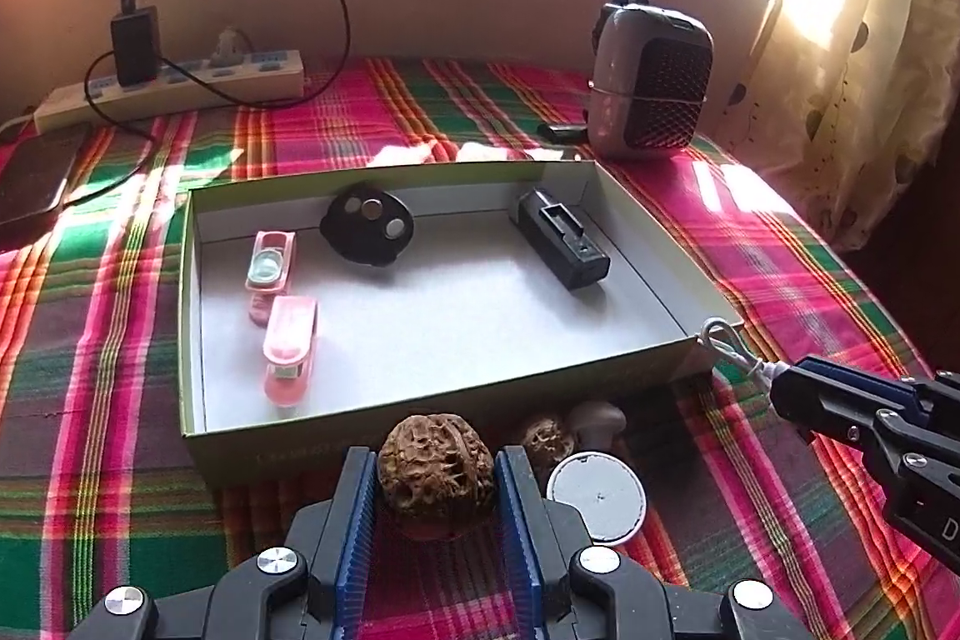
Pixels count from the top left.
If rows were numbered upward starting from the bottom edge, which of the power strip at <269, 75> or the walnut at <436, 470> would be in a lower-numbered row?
the walnut

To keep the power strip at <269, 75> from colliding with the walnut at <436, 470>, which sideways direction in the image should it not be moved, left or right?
right

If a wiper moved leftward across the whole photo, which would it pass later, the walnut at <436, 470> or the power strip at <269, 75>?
the power strip

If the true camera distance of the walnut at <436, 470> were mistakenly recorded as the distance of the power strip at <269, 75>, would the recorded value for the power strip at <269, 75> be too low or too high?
too low

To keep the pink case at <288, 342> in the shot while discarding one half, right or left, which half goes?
right

